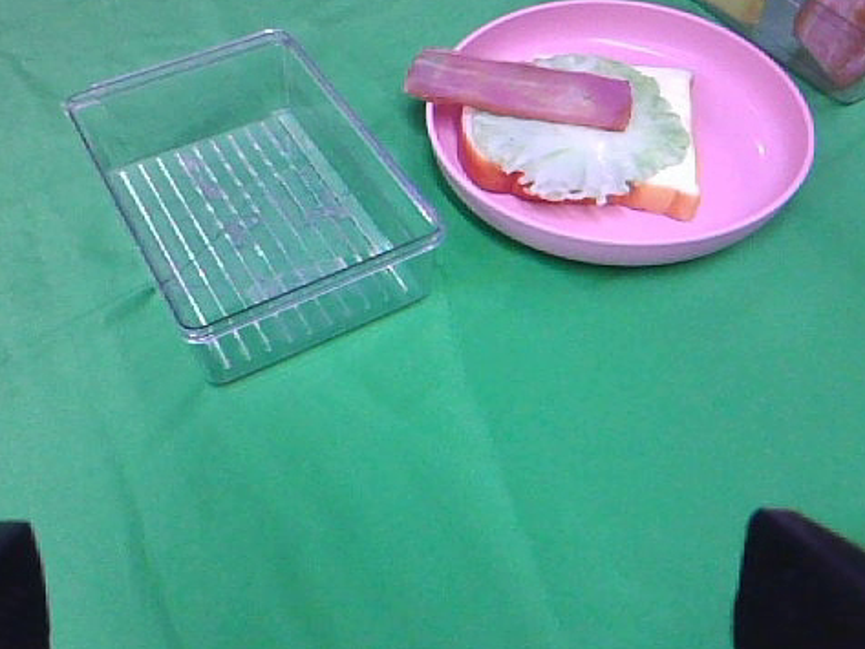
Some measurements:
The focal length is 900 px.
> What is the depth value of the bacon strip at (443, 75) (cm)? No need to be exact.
About 51 cm
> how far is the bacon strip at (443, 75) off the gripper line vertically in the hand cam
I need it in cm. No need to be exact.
3 cm up
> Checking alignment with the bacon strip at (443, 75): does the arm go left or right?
Right
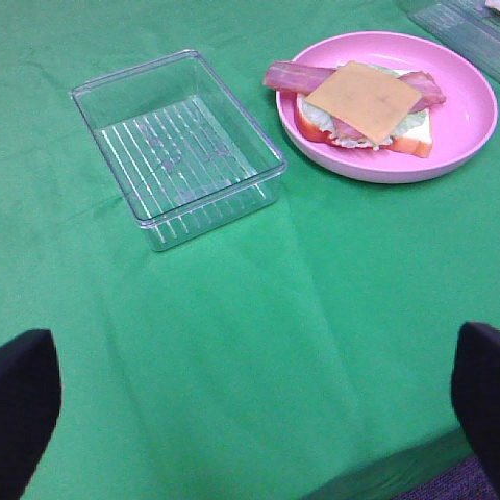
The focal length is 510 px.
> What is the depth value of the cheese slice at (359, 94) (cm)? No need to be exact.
About 49 cm
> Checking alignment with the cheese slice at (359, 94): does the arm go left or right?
Right
